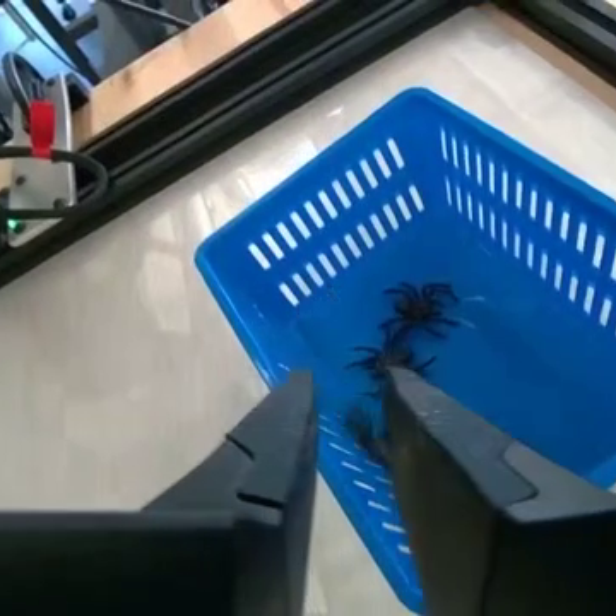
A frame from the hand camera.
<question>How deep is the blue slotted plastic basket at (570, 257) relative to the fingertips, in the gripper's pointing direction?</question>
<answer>8.7 centimeters.</answer>
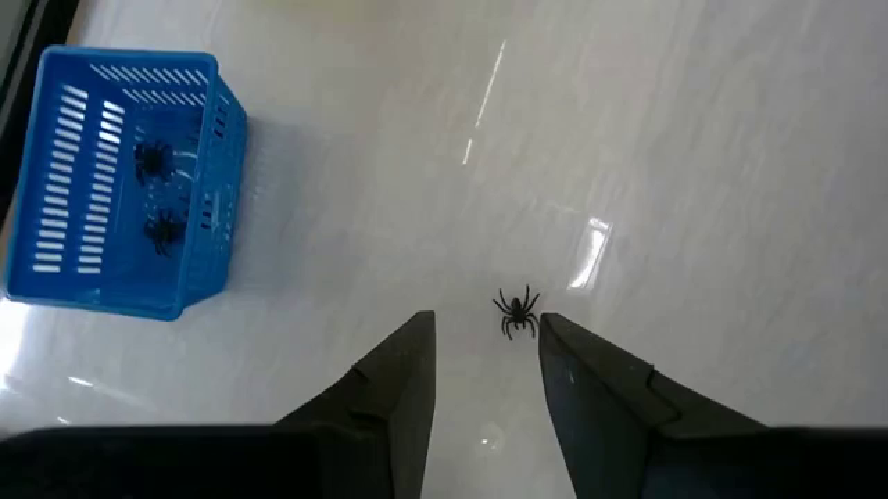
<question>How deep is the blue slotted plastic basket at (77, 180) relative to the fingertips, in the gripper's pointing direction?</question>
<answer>18.8 centimeters.</answer>
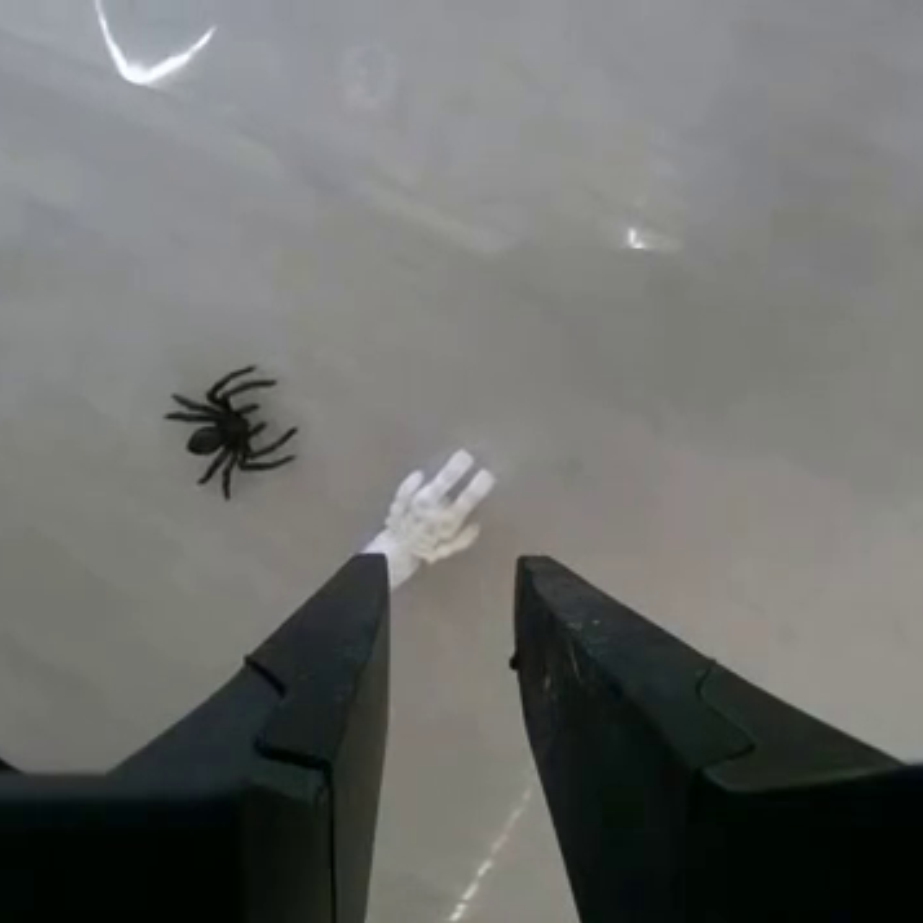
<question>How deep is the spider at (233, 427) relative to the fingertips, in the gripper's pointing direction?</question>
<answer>8.9 centimeters.</answer>
